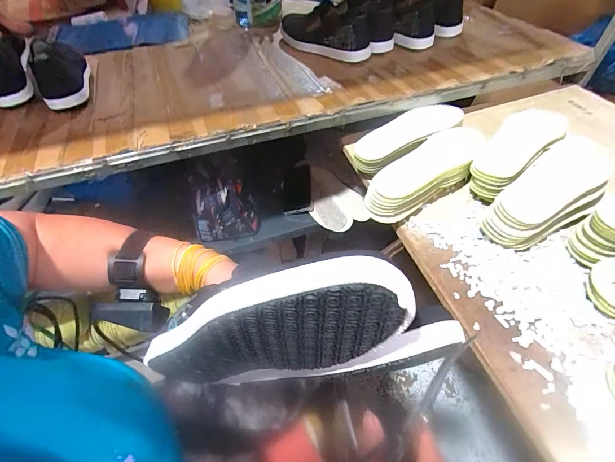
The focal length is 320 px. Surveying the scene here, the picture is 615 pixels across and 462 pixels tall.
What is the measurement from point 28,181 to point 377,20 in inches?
28.24

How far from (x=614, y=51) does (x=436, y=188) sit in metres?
1.033

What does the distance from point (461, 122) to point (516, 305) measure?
359 millimetres

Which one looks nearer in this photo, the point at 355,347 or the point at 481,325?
the point at 355,347

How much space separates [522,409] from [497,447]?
2.116 feet

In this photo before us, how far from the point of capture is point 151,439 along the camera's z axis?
0.226 metres

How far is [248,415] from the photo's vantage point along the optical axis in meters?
0.407

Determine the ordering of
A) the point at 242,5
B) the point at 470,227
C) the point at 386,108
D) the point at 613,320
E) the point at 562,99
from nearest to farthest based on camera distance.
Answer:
the point at 613,320
the point at 470,227
the point at 386,108
the point at 562,99
the point at 242,5

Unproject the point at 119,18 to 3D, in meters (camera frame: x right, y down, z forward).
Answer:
(-0.711, -0.799, 1.213)

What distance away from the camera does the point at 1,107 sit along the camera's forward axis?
622 mm

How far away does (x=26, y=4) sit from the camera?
127.4 centimetres

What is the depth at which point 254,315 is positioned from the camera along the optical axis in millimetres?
194

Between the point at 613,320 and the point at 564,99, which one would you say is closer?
the point at 613,320

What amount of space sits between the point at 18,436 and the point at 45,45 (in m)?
0.810

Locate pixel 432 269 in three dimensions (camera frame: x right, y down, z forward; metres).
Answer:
(0.181, 0.056, 0.463)

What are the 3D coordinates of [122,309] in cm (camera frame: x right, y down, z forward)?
(-19.7, 8.4, 33.4)

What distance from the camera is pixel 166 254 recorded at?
331mm

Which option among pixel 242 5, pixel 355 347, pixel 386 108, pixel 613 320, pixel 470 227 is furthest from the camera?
pixel 242 5

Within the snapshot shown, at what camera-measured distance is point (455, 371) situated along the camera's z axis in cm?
91.4

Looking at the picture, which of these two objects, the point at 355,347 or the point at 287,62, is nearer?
the point at 355,347

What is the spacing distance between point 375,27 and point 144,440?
80.3 cm

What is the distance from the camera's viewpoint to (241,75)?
0.754 metres

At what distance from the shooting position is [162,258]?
1.082ft
